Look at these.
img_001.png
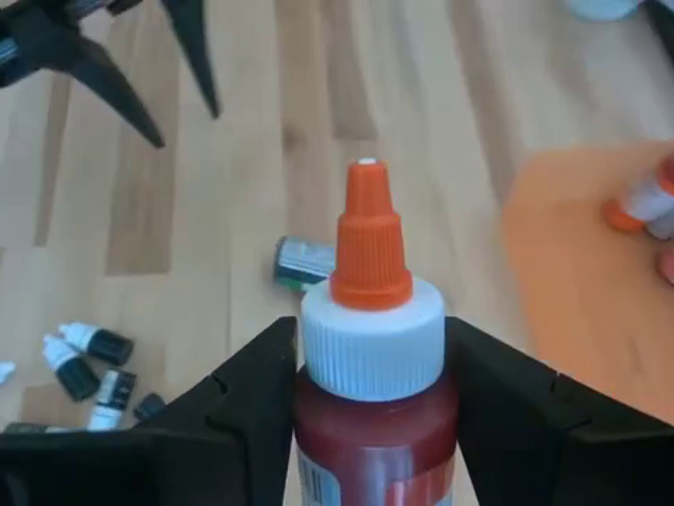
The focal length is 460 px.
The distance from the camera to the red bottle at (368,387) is 8.0cm.
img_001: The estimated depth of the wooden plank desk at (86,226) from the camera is 33.5cm.
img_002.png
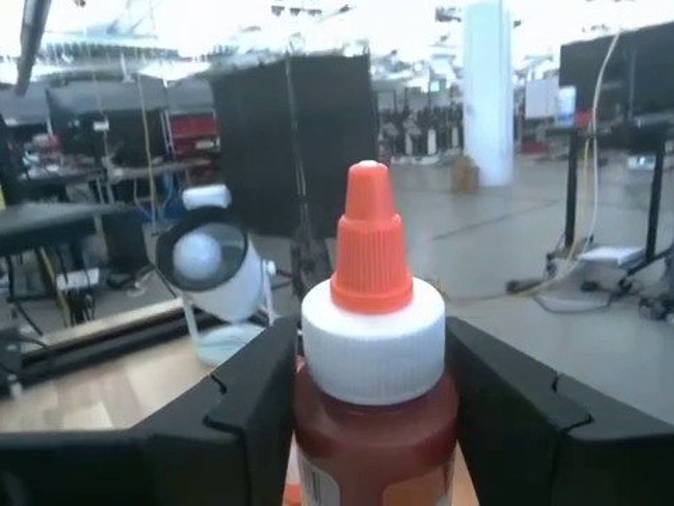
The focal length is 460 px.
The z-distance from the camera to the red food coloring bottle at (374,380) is 8.0cm.
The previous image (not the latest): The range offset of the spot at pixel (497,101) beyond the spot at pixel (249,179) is 6.3cm.
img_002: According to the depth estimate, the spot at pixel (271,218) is 445.1cm from the camera.
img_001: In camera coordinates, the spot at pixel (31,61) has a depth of 22.4cm.
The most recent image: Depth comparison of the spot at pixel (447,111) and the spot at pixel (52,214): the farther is the spot at pixel (447,111).
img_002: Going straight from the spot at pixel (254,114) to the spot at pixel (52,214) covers 340.5cm.
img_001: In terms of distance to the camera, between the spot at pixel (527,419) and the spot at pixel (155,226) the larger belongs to the spot at pixel (155,226).
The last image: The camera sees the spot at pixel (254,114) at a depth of 420.5cm.
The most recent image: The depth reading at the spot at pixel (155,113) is 459.1cm.
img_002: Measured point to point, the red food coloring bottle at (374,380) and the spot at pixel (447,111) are 586.6cm apart.
